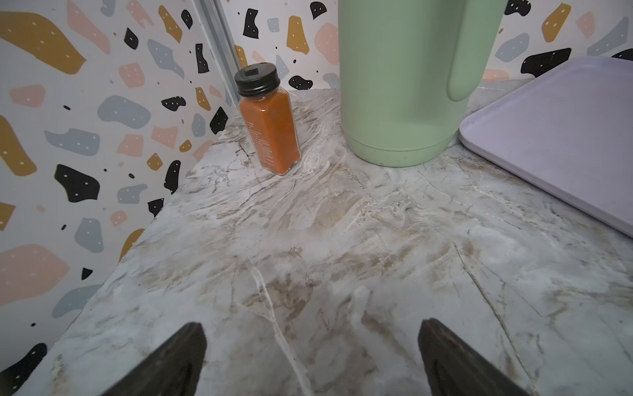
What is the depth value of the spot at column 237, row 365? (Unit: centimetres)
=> The spot at column 237, row 365 sits about 15.9 centimetres away.
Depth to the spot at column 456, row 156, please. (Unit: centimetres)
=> About 24.8 centimetres.
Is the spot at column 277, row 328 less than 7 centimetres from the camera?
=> No.
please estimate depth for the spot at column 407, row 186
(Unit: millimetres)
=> Depth: 233 millimetres.
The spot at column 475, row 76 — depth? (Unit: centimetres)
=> I'd say 13.6 centimetres.
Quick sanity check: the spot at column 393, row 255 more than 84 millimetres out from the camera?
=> Yes.
